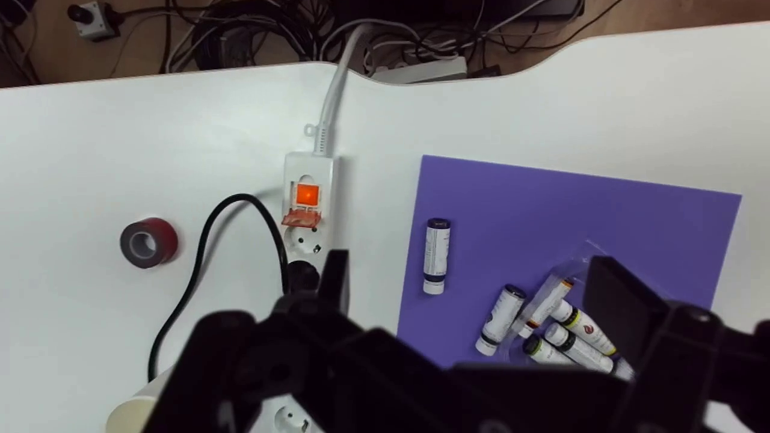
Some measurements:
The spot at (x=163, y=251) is 0.018 metres above the table.
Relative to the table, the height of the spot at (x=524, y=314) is 0.023 metres.
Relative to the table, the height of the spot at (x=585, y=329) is 0.027 metres.
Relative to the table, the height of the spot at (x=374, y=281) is 0.000 metres.
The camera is 0.462 metres above the table.
